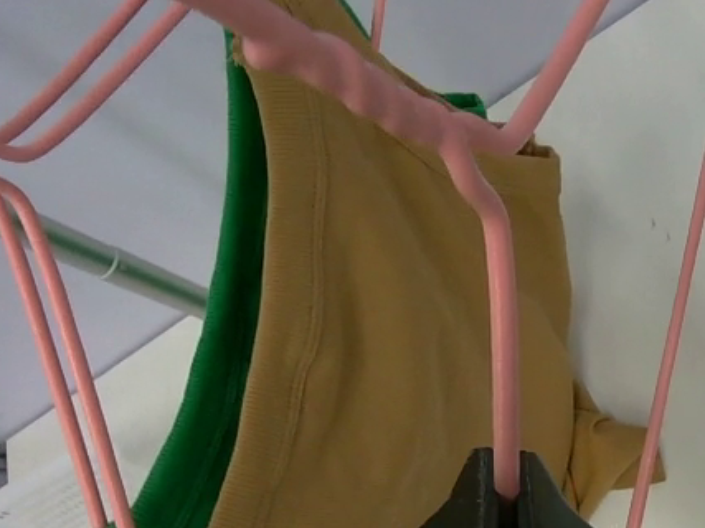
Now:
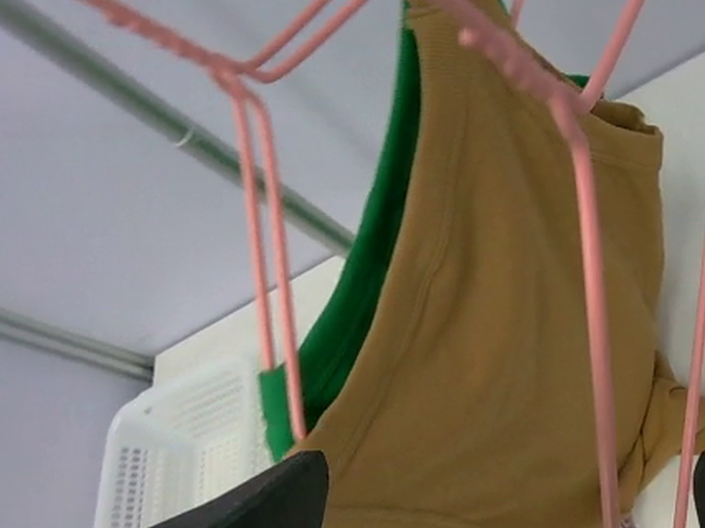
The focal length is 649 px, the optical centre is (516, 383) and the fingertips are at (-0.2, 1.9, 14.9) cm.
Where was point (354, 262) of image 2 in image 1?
[203, 366]
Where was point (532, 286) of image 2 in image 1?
[433, 352]
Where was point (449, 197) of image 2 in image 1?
[318, 268]
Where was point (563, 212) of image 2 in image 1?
[460, 257]
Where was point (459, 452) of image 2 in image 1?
out of view
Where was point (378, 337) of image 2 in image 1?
[246, 459]
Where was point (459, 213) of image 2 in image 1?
[333, 285]
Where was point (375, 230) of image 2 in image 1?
[227, 320]
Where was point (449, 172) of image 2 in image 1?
[314, 239]
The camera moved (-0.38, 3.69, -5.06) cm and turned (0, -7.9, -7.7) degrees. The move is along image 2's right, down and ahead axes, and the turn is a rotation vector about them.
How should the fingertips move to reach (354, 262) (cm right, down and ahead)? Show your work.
Match in image 1: (203, 366)
Lens distortion: small
With the camera's turn undone = (203, 366) rotated by (0, 7.9, 7.7) degrees = (312, 333)
Disparity in y = 333 − 262 = 71 px
Pixels from centre = 333 − 383 = -50 px
Depth = (focal length × move down − pixels from centre × move ahead) ÷ disparity = (649 × 3.69 − (-50) × (-5.06)) ÷ 71 = (2394.81 − 253) ÷ 71 = 2141.81 ÷ 71 = 30.2 cm
Right of the camera = (x − centre x) × depth ÷ focal length = (354 − 516) × 30.2 ÷ 649 = -7.5 cm
Down from the camera = (y − centre y) × depth ÷ focal length = (262 − 383) × 30.2 ÷ 649 = -5.6 cm
From the fingertips = (right, down, depth) − fingertips = (-7.5, -5.6, 30.2) − (-0.2, 1.9, 14.9) = (-7.3, -7.5, 15.3) cm
Between the fingers? no
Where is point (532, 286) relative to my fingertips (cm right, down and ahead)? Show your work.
Match in image 1: (433, 352)
Lens distortion: small
With the camera's turn undone = (433, 352) rotated by (0, 7.9, 7.7) degrees = (528, 347)
Disparity in y = 347 − 286 = 61 px
Pixels from centre = 347 − 383 = -36 px
Depth = (focal length × move down − pixels from centre × move ahead) ÷ disparity = (649 × 3.69 − (-36) × (-5.06)) ÷ 61 = (2394.81 − 182.16) ÷ 61 = 2212.65 ÷ 61 = 36.3 cm
Right of the camera = (x − centre x) × depth ÷ focal length = (532 − 516) × 36.3 ÷ 649 = 0.9 cm
Down from the camera = (y − centre y) × depth ÷ focal length = (286 − 383) × 36.3 ÷ 649 = -5.4 cm
From the fingertips = (right, down, depth) − fingertips = (0.9, -5.4, 36.3) − (-0.2, 1.9, 14.9) = (1.1, -7.3, 21.4) cm
Between the fingers? no
